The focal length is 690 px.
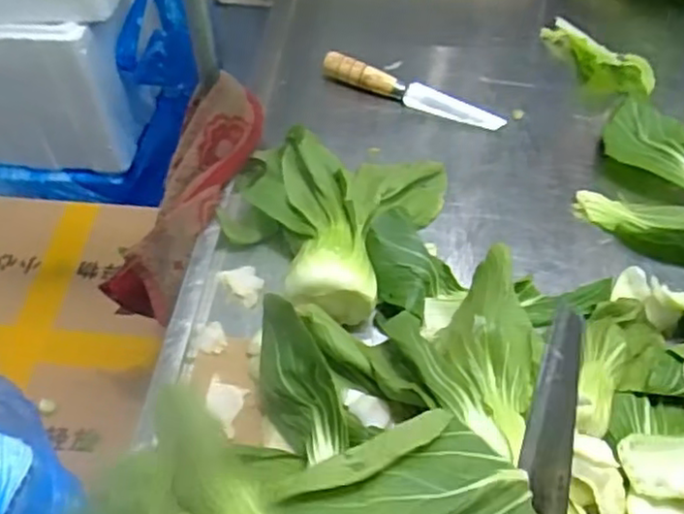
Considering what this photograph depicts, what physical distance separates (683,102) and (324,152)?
410 mm

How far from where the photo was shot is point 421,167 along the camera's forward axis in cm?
66.6

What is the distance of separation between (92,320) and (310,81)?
412 mm

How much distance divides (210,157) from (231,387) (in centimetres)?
22.7

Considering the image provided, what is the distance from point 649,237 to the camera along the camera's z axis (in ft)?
2.034

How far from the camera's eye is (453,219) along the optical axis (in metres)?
0.650

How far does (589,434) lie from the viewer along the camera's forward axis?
1.569 feet

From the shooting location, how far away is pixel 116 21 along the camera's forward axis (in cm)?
114.6

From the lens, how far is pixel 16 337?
847 millimetres

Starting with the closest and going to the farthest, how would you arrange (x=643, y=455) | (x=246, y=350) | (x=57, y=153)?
1. (x=643, y=455)
2. (x=246, y=350)
3. (x=57, y=153)

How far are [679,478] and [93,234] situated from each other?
775mm

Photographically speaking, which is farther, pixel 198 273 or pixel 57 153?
pixel 57 153

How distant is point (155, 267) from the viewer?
625mm

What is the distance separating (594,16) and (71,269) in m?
0.765

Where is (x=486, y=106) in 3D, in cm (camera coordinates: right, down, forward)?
(15.7, -16.4, 75.0)

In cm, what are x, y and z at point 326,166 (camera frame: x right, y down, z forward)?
(-1.4, -8.2, 62.9)

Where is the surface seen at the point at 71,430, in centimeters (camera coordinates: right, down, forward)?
(-31.3, 20.0, 79.9)

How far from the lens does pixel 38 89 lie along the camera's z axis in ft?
3.716

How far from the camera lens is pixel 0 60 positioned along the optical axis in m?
1.079

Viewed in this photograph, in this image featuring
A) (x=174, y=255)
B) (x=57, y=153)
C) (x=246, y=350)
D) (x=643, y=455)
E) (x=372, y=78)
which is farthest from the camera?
(x=57, y=153)

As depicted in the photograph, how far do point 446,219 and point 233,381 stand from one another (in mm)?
251

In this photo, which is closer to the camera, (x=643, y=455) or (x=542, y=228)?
(x=643, y=455)

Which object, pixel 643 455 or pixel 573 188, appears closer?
pixel 643 455
